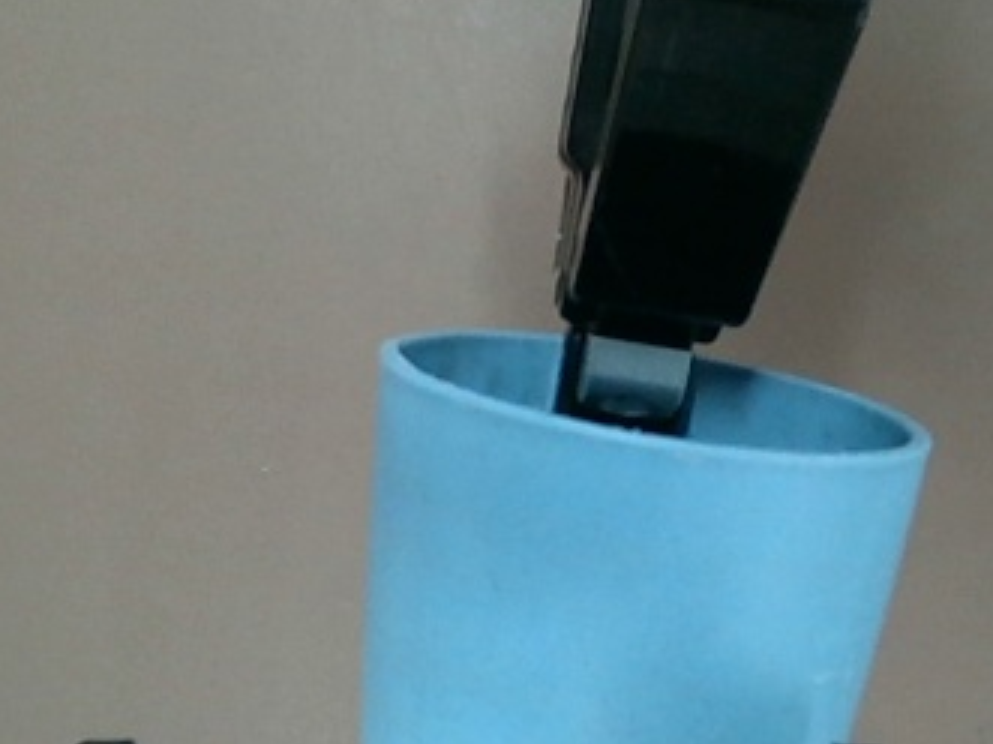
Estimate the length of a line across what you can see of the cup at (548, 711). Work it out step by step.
Actual size ≈ 7.8 cm
Endpoints: (363, 700), (848, 731)
Size in the image = √((848 − 363)² + (731 − 700)²) = 486 px
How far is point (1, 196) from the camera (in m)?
0.485
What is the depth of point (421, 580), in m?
0.176
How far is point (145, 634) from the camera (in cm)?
48.7
